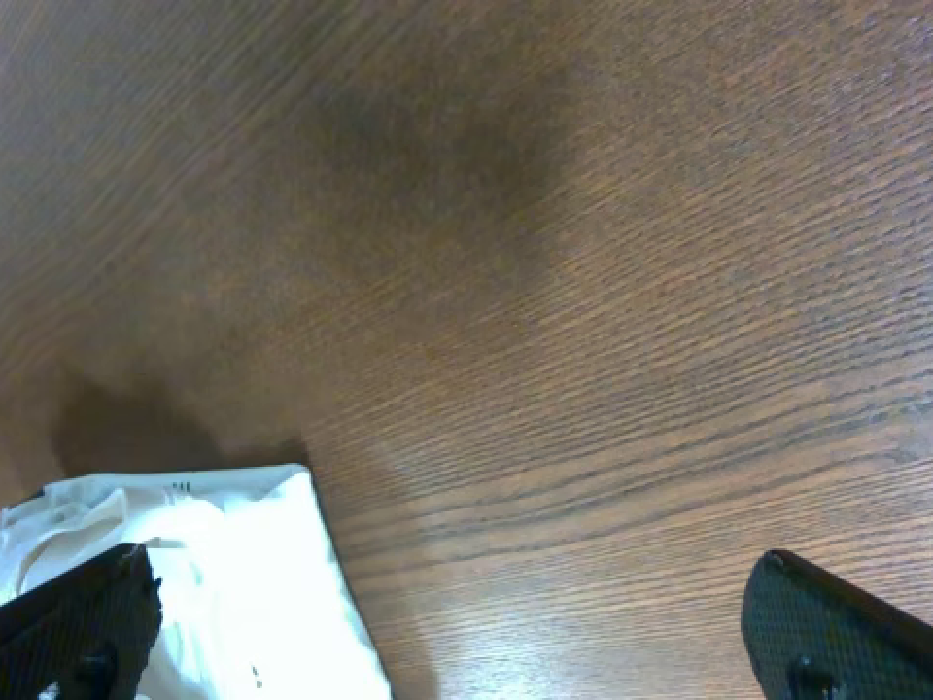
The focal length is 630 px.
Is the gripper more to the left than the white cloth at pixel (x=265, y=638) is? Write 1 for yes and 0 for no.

0

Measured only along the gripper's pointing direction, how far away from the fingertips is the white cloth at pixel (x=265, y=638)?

About 12.5 cm.

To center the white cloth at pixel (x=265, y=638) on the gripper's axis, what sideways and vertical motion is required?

8.2 cm left; 16.0 cm down.

